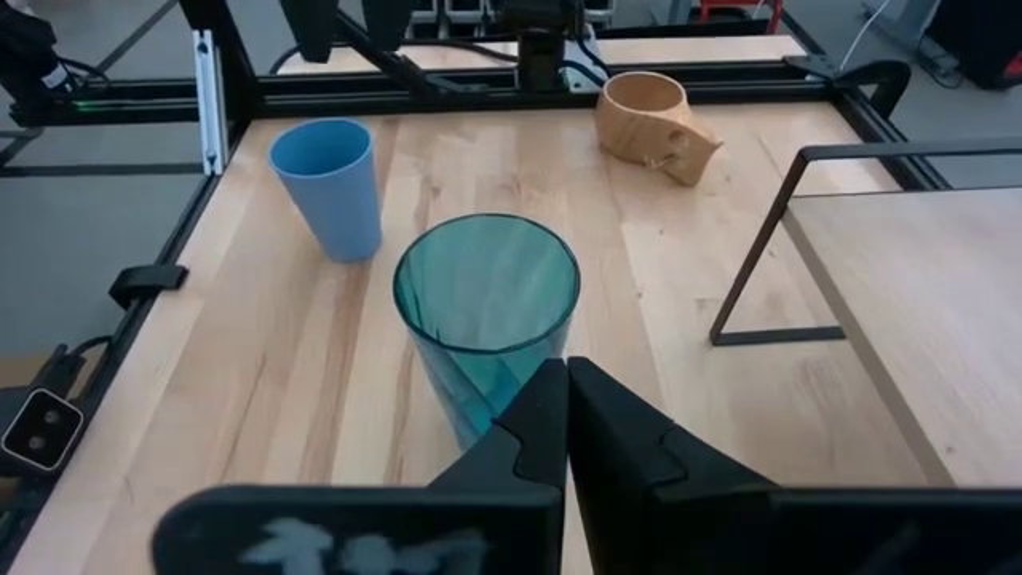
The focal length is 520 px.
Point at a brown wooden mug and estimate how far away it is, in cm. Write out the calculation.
Position in the image: (655, 120)
Endpoints: (597, 98), (717, 148)
Span in pixels = √((717 - 597)² + (148 - 98)²) = 130 px
Real span ≈ 13.3 cm
Depth = focal length × real span / span in pixels = 520 × 13.3 / 130 = 53.2 cm
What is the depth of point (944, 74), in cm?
233.8
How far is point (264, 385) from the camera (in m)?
0.390
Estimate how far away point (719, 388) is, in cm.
38.2
